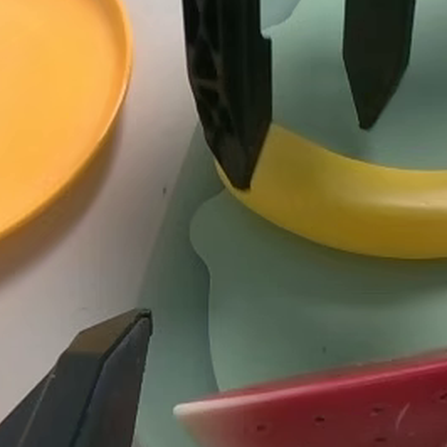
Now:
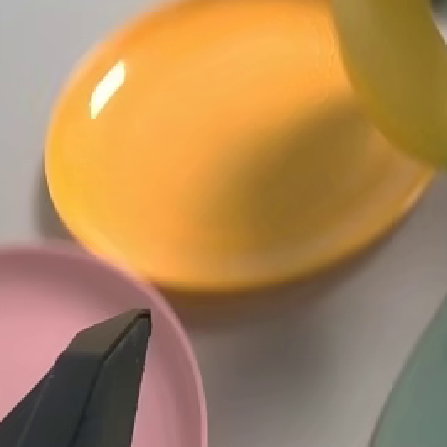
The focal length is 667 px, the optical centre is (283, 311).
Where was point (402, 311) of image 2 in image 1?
[124, 243]
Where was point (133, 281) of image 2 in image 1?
out of view
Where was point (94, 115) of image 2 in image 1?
out of view
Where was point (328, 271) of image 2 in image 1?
[42, 223]
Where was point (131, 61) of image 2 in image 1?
out of view
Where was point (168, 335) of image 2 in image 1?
out of view
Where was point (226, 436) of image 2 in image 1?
out of view
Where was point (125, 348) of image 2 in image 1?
on the gripper
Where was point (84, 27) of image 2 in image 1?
out of view
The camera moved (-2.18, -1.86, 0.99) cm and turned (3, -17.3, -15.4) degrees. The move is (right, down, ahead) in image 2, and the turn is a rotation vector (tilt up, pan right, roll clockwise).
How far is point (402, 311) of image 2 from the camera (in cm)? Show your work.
In image 1: (124, 243)
Lens distortion: small
Corrected for the turn = (124, 243) rotated by (-3, 17.3, 15.4) degrees = (345, 267)
Disparity in x = 345 - 402 = -57 px
Pixels from centre = 345 - 283 = 62 px
Depth = (focal length * move right - pixels from centre * move ahead) / disparity = (667 * (-2.18) - 62 * 0.99) / (-57) = (-1454.06 - 61.38) / (-57) = -1515.44 / (-57) = 26.6 cm
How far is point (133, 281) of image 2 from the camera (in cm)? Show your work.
In image 1: out of view, so can't triangulate
Depth ≈ 25.7 cm
